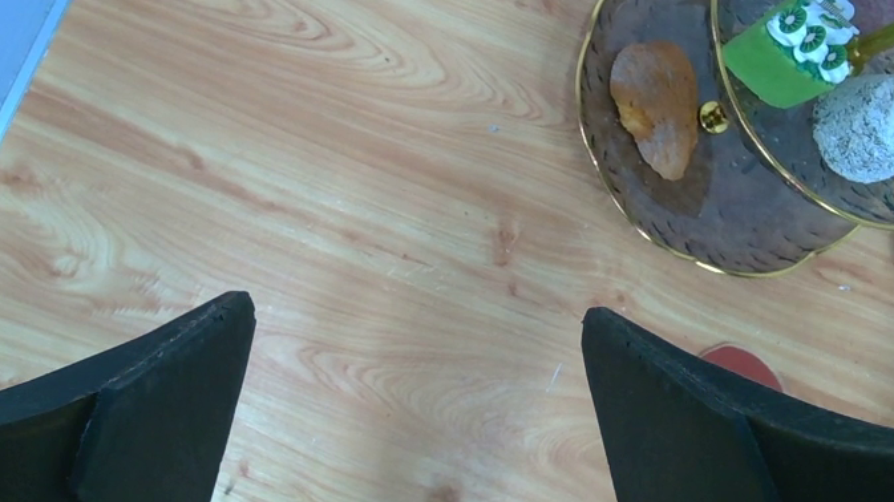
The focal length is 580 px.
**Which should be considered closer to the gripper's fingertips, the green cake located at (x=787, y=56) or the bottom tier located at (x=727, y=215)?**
green cake

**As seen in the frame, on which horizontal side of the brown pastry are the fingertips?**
left

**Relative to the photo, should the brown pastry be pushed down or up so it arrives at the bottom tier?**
down

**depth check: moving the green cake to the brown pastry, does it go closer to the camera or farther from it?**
farther

